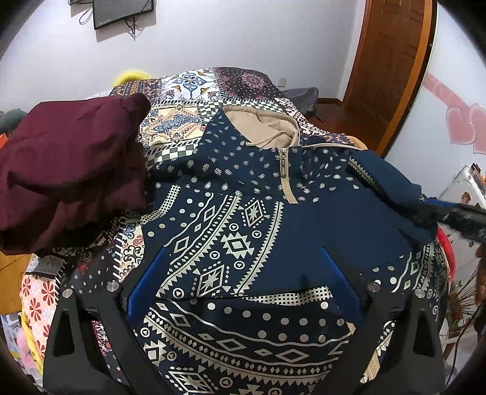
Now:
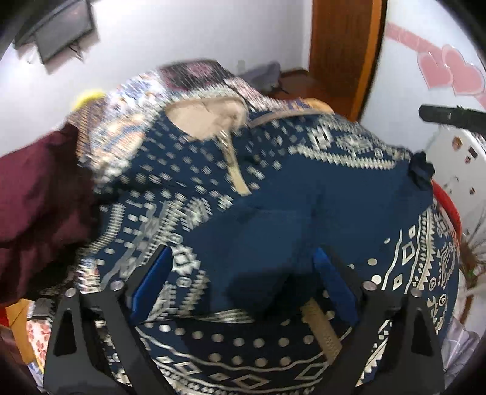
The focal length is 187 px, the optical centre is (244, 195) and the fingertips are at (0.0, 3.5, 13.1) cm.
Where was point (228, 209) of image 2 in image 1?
[281, 212]
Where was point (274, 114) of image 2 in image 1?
[324, 142]
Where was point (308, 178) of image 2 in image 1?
[347, 201]
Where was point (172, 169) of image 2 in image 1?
[233, 166]
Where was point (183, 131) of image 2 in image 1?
[242, 134]
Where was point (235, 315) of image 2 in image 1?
[284, 298]
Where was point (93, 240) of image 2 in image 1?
[142, 212]
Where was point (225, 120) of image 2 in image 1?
[281, 135]
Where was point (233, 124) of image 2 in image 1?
[288, 141]
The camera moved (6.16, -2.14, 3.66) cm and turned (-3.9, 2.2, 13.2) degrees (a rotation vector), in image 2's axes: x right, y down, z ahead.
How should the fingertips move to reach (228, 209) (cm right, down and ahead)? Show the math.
In image 1: (281, 212)
Lens distortion: small
With the camera's turn undone = (281, 212) rotated by (3.9, -2.2, -13.2) degrees = (275, 191)
Parallax in x = 275 - 228 = 47 px
Pixels from centre = 275 - 244 = 31 px
Depth = (focal length * move right - pixels from centre * move ahead) / parallax = (187 * 6.16 - 31 * 3.66) / 47 = (1151.92 - 113.46) / 47 = 1038.46 / 47 = 22.1 cm
Right of the camera = (x - centre x) * depth / focal length = (228 - 244) * 22.1 / 187 = -1.9 cm
Down from the camera = (y - centre y) * depth / focal length = (209 - 195) * 22.1 / 187 = 1.7 cm
From the fingertips = (right, down, depth) - fingertips = (-1.9, 1.7, 22.1) - (0.0, 3.5, 13.1) = (-1.9, -1.8, 9.0) cm
Between the fingers? no
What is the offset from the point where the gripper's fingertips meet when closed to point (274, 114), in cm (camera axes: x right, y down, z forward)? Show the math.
In image 1: (324, 142)
Lens distortion: too large to triangulate
Depth ~ 28.0 cm
Right of the camera ~ 4.9 cm
Down from the camera ~ -13.1 cm
From the fingertips = (right, down, depth) - fingertips = (4.9, -13.1, 28.0) - (0.0, 3.5, 13.1) = (4.9, -16.6, 14.9) cm
Between the fingers? no
